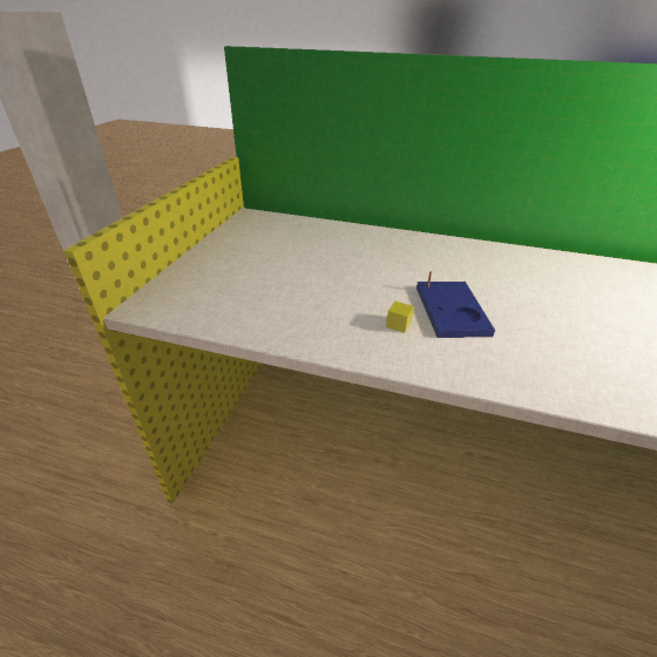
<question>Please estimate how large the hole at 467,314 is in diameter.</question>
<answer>~5.4 cm.</answer>
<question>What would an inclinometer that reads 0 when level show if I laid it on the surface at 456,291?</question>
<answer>~0°.</answer>
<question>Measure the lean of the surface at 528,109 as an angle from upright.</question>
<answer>~0°.</answer>
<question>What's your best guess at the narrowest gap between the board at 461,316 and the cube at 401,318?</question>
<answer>~4.0 cm.</answer>
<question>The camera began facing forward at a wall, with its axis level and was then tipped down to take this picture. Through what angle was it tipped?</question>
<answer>~37°.</answer>
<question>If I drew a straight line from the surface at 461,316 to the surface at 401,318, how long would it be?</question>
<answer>~14.4 cm.</answer>
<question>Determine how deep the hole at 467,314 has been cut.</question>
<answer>~1.1 cm.</answer>
